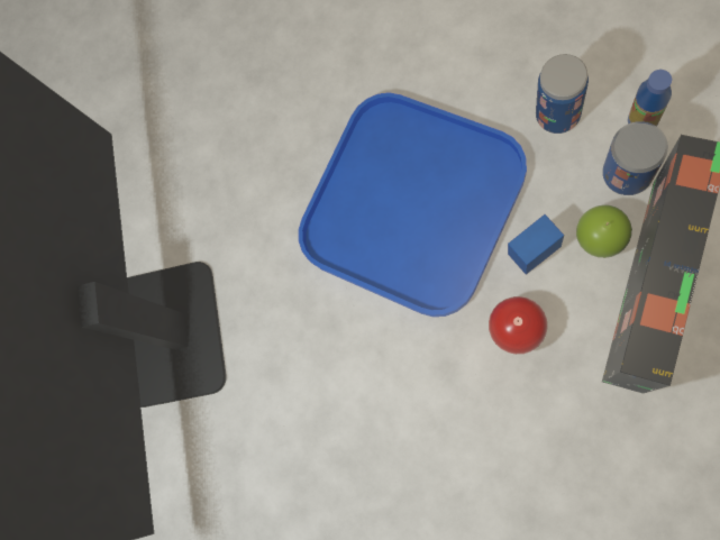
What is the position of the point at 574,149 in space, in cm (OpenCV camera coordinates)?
(33.0, -18.4, 114.8)

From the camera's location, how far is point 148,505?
1.011 m

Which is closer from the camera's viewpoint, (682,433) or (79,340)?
(79,340)

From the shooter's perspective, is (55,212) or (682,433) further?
(682,433)

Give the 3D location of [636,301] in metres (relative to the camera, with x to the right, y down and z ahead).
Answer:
(0.341, 0.039, 0.918)

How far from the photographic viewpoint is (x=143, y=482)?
101.0 centimetres

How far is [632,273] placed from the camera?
3.437ft

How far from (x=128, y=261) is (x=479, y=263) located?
58.7 cm

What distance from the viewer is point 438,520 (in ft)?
3.521

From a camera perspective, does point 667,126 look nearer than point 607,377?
No

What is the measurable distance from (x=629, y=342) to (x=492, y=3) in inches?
24.78

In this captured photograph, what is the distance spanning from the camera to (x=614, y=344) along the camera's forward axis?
1.028 meters

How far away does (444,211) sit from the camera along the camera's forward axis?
116.5cm

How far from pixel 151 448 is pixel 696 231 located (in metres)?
0.860

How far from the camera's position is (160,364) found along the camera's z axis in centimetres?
119.9

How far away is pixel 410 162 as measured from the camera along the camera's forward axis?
1.193 meters

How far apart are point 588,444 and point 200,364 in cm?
60.3

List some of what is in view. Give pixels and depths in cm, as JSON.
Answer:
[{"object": "tray", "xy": [412, 203], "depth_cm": 117.8}, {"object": "monitor", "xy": [46, 320], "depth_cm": 87.3}, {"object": "box", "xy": [535, 244], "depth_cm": 105.7}]
